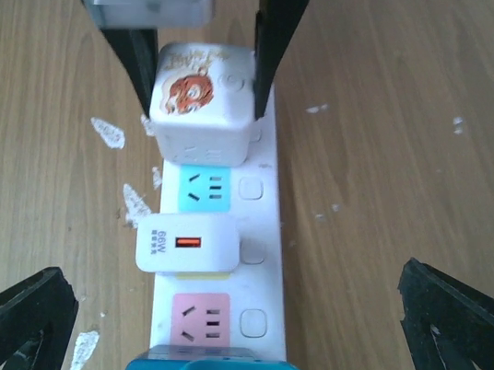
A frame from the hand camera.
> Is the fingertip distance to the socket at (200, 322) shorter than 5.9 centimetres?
no
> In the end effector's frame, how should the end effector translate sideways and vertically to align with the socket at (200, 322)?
left by 2.1 centimetres / down by 10.3 centimetres
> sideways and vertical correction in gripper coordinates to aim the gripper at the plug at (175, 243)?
left by 3.0 centimetres / down by 4.2 centimetres
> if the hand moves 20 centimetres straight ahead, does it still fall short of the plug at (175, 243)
no
